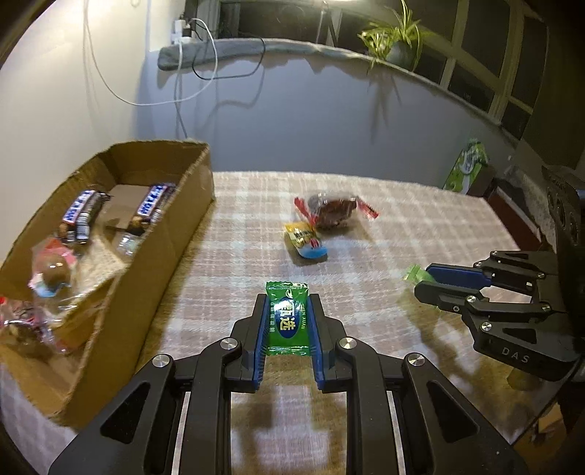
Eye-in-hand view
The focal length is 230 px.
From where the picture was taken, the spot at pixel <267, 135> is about 25 in away.
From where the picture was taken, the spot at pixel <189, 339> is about 5 in away.
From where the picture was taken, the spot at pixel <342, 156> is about 28 in away.
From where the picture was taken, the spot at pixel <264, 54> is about 17 in away.
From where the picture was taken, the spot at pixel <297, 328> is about 4 in away.
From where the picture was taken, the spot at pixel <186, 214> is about 7 in away.
